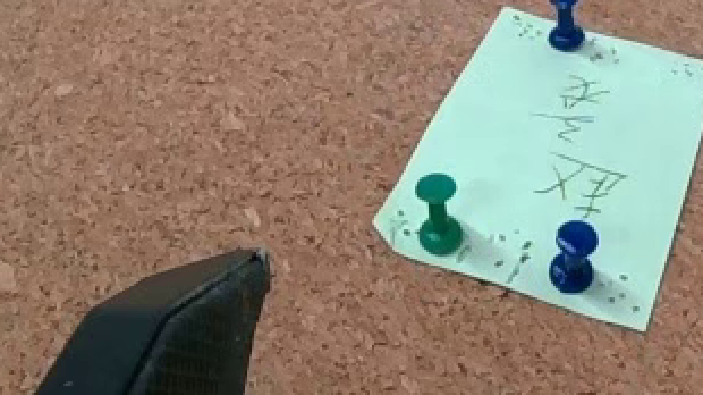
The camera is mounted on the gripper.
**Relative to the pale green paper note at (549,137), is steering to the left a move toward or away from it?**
Away from

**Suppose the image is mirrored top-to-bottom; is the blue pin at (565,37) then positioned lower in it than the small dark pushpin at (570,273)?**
Yes

